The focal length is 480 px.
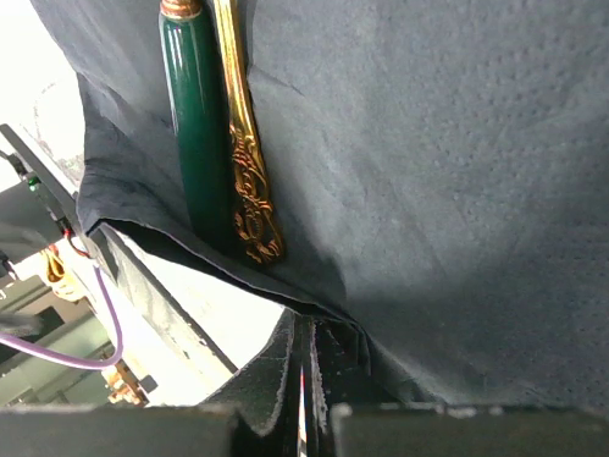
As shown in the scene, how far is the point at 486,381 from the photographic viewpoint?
97mm

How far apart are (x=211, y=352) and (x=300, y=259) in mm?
221

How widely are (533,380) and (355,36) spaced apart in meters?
0.067

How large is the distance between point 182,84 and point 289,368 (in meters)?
0.069

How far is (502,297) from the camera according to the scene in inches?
3.13

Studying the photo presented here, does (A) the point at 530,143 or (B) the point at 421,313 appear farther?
(B) the point at 421,313

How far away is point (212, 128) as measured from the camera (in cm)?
12.0

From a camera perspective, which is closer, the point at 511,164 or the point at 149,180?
the point at 511,164

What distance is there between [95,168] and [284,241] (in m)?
0.097

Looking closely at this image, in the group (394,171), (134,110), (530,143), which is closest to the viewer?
(530,143)

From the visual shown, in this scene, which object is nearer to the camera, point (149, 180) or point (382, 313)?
point (382, 313)

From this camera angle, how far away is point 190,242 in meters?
0.145

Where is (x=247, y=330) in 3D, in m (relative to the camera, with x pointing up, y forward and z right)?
(-0.049, 0.230, -0.028)

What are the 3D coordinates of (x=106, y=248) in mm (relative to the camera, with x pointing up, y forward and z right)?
(-17, 397, -164)

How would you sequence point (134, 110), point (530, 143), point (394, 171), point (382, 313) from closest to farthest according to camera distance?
point (530, 143) → point (394, 171) → point (382, 313) → point (134, 110)

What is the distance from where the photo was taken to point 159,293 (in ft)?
1.134

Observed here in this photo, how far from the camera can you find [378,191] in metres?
0.089

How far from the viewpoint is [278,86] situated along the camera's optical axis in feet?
0.313

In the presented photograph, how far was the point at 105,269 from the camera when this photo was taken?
425 mm

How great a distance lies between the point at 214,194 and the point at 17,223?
1.169 feet

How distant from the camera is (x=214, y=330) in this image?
11.29 inches

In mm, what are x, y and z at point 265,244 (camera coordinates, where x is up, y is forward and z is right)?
(-5, 136, -11)

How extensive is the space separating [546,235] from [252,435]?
1.97 inches
